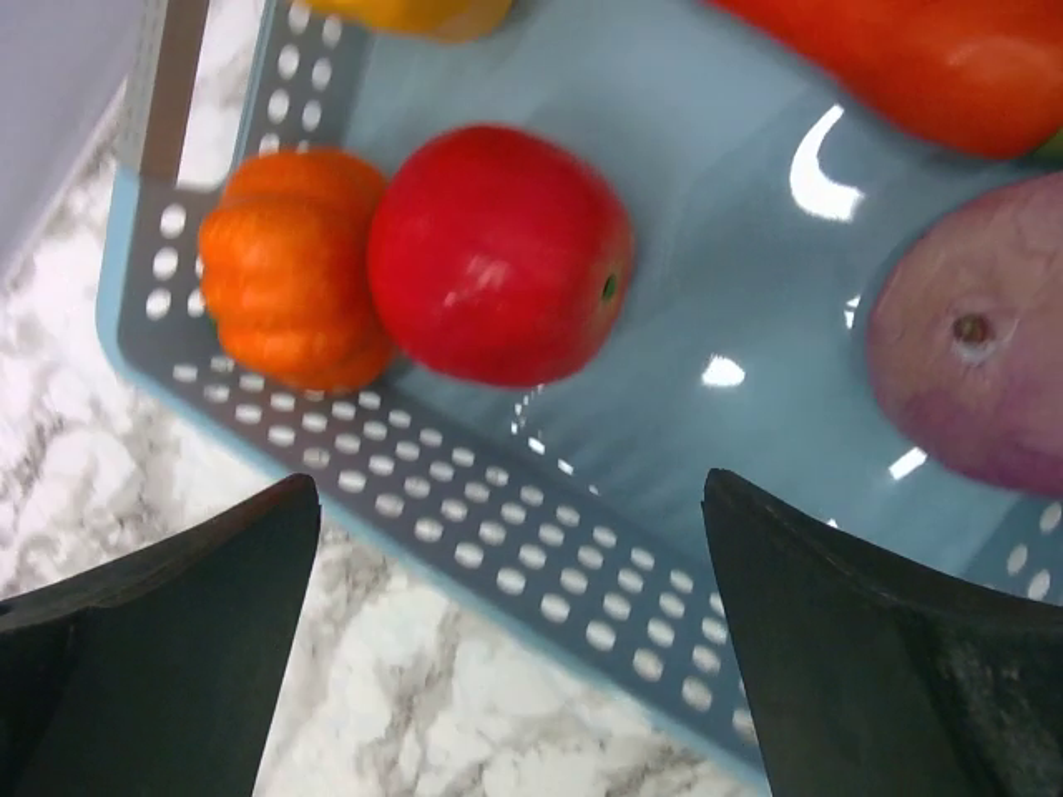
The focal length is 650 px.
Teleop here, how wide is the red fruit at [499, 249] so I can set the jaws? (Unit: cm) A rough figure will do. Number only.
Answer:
8
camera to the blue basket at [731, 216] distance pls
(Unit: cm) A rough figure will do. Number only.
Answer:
21
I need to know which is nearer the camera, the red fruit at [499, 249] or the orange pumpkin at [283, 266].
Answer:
red fruit
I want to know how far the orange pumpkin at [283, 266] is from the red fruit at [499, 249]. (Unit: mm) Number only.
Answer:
71
